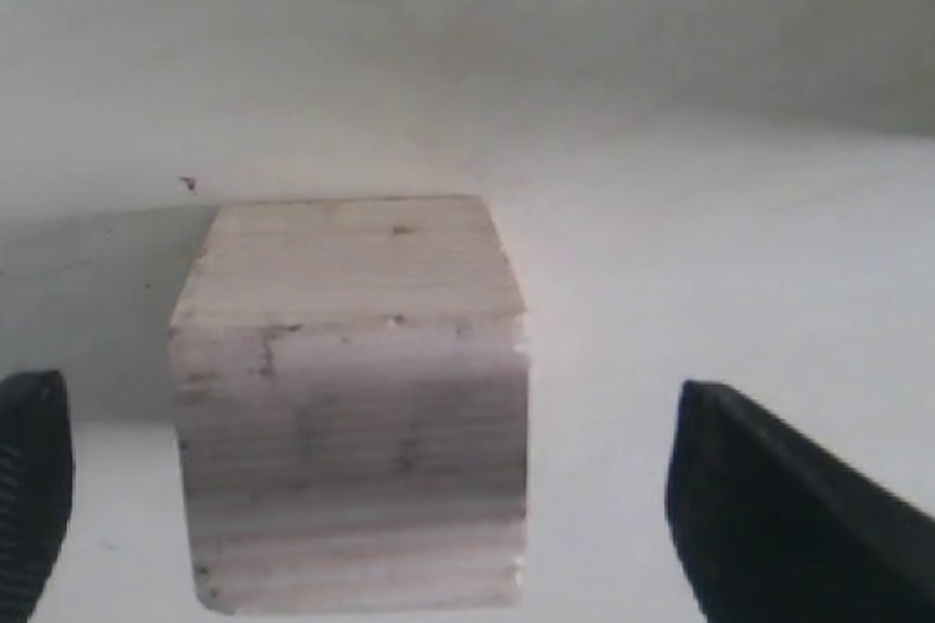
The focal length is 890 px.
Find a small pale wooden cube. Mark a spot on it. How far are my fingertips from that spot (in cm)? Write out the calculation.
Where the fingertips would meet: pixel (384, 442), depth ≈ 12.0 cm
Small pale wooden cube: pixel (349, 362), depth ≈ 11.9 cm
Forward = object depth − fingertip depth = 11.9 − 12.0 = -0.1 cm
Right of the fingertips ≈ -0.5 cm
Down from the fingertips ≈ -1.1 cm
Distance = √(forward² + right² + down²) = √((-0.1)² + (-0.5)² + (-1.1)²) = 1.2 cm
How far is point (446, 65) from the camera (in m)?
0.156
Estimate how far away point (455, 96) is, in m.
0.158
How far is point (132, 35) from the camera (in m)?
0.154
